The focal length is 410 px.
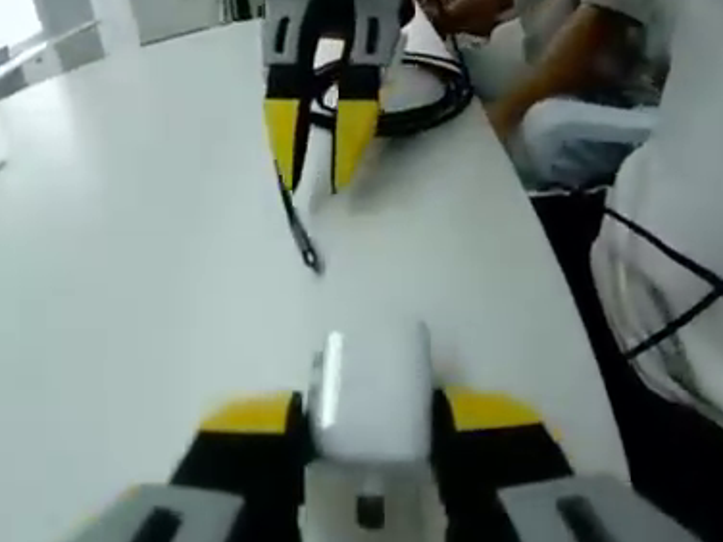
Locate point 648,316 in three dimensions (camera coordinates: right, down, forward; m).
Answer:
(0.210, 0.043, 0.243)

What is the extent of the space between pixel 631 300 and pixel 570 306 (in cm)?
16.6

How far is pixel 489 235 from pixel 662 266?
0.161 meters

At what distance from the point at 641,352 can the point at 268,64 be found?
1.053 ft

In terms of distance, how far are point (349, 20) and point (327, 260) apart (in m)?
0.150

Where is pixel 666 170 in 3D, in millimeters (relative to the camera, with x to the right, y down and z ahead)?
(228, -64, 232)

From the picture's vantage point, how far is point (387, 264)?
0.185 meters

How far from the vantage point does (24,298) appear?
0.193 m

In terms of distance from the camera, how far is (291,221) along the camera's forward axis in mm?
205

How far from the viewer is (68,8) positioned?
2641mm

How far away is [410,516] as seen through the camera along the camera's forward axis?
0.363ft

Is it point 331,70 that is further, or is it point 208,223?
point 331,70

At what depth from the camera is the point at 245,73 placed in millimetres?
395

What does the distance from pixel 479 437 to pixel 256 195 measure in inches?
7.56

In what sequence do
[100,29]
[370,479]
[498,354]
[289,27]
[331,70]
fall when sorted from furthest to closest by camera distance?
1. [100,29]
2. [331,70]
3. [289,27]
4. [498,354]
5. [370,479]

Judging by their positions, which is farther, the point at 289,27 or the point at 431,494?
the point at 289,27

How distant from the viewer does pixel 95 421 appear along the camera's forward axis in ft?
0.456

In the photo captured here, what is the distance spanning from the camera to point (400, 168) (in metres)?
0.234

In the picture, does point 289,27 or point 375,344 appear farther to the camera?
point 289,27

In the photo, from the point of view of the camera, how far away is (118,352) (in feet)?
0.536

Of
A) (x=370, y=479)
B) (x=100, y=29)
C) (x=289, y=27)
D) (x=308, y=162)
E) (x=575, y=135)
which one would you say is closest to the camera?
(x=370, y=479)

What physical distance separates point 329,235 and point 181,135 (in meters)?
0.199

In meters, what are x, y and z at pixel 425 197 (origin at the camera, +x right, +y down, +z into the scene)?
(0.035, -0.039, 0.213)
